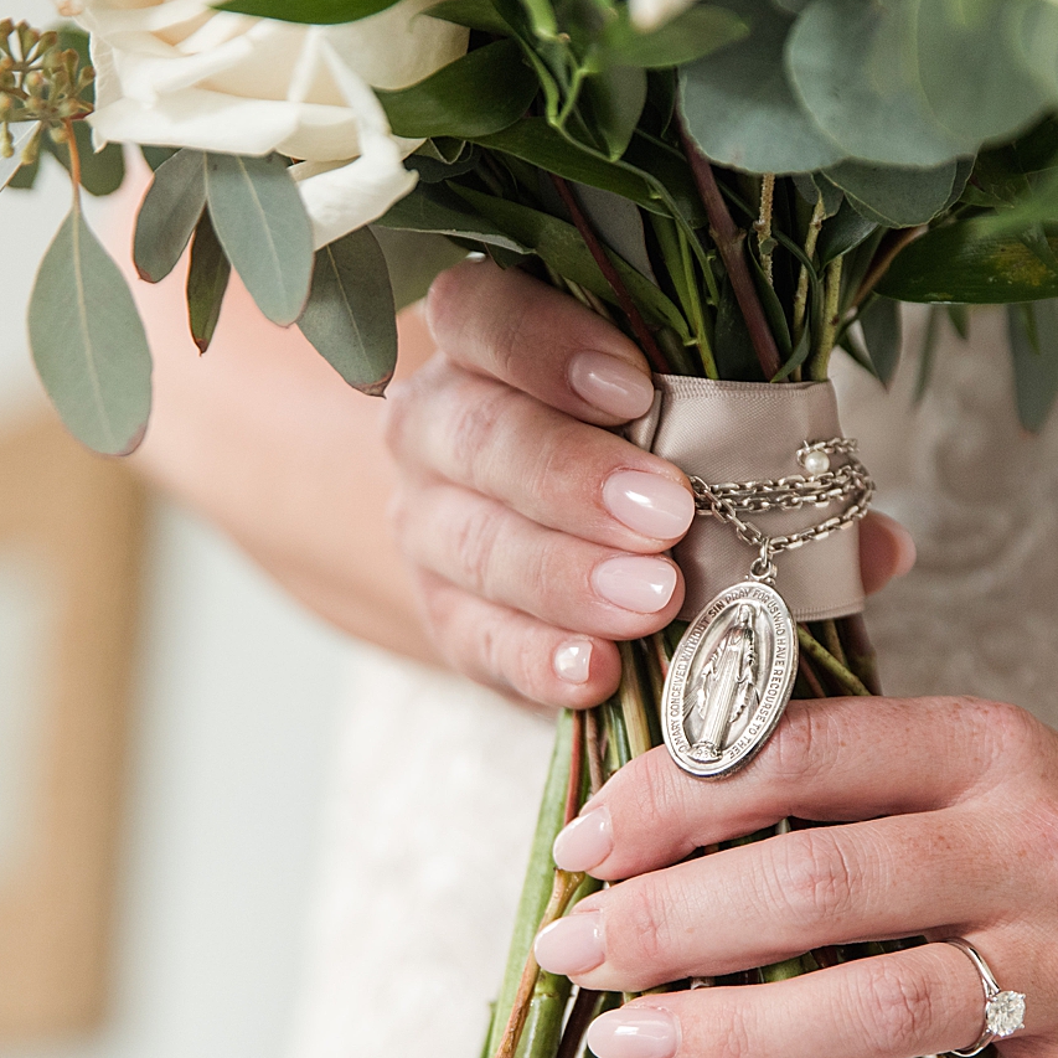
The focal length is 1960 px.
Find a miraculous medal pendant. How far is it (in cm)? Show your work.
Location: (728, 680)
Edges: (692, 774), (767, 582)
Size in pixels = sqrt((767 - 692)**2 + (774 - 582)**2) = 206 px
Physical size ~ 3.7 cm
Depth = focal length * physical size / size in pixels = 1960 * 3.7 / 206 = 35.2 cm
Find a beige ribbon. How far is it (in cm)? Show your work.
Location: (753, 454)
Edges: (700, 378), (820, 619)
Size in pixels = sqrt((820 - 700)**2 + (619 - 378)**2) = 269 px
Physical size ~ 5.0 cm
Depth = focal length * physical size / size in pixels = 1960 * 5.0 / 269 = 36.4 cm
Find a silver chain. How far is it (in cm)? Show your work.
Location: (791, 497)
Edges: (702, 515), (870, 473)
Size in pixels = sqrt((870 - 702)**2 + (515 - 473)**2) = 173 px
Physical size ~ 3.2 cm
Depth = focal length * physical size / size in pixels = 1960 * 3.2 / 173 = 36.3 cm
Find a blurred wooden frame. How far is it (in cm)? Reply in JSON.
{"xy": [77, 798], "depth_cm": 130.2}
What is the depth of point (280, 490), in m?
0.56
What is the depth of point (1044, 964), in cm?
35.3
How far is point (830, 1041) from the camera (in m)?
0.34
